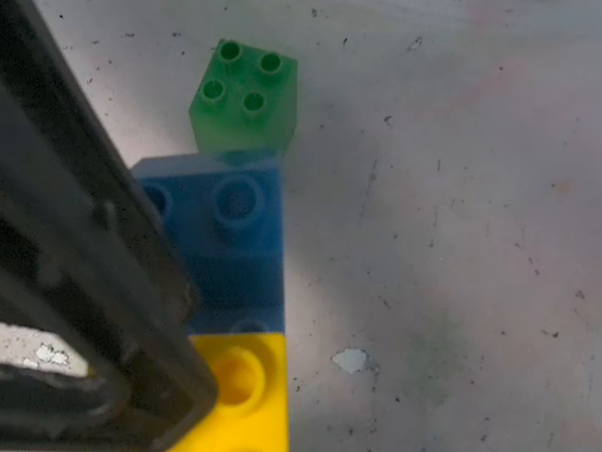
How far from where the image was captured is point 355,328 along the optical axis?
23.1cm

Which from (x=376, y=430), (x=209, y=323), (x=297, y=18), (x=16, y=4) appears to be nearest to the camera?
(x=16, y=4)

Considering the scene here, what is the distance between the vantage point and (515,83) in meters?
0.281

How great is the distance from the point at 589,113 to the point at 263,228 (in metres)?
0.216

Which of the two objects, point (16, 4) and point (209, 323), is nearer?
point (16, 4)

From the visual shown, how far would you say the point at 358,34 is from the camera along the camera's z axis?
0.290 metres

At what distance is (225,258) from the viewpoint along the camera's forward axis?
0.099 meters

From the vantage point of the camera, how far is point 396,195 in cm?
25.6

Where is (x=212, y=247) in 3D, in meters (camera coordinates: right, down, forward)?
(-0.016, 0.004, 0.100)

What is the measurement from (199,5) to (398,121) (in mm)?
112

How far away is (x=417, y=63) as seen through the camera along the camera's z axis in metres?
0.284

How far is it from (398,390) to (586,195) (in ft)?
0.352

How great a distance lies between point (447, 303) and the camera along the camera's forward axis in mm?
237

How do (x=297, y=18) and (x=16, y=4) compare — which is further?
(x=297, y=18)

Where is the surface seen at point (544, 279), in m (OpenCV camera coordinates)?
(0.092, 0.022, 0.243)

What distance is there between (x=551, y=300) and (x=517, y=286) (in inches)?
0.51

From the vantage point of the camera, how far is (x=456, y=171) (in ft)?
0.859

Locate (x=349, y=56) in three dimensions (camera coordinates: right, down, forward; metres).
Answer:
(0.019, -0.068, 0.285)

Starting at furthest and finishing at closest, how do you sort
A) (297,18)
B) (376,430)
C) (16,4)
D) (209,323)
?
(297,18) > (376,430) > (209,323) > (16,4)

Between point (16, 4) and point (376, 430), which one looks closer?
point (16, 4)

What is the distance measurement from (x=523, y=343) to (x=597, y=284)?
37mm

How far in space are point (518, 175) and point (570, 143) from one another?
0.025 m

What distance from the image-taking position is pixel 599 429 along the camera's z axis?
8.62 inches
